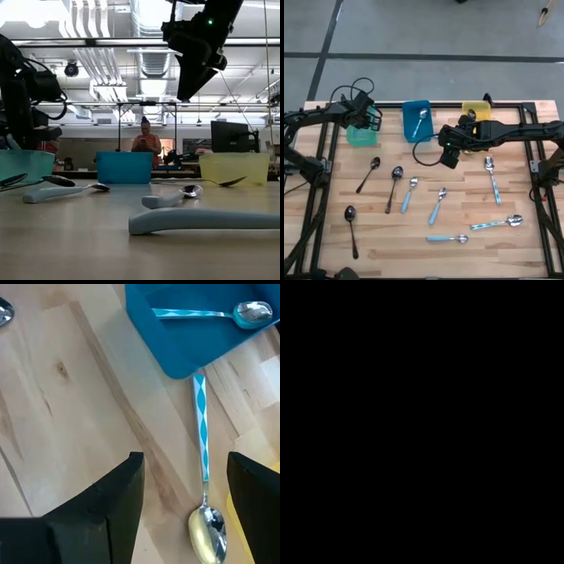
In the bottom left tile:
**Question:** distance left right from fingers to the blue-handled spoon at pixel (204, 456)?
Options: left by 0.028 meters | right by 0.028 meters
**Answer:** right by 0.028 meters

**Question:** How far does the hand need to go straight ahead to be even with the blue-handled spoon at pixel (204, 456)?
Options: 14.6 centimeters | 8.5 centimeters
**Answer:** 14.6 centimeters

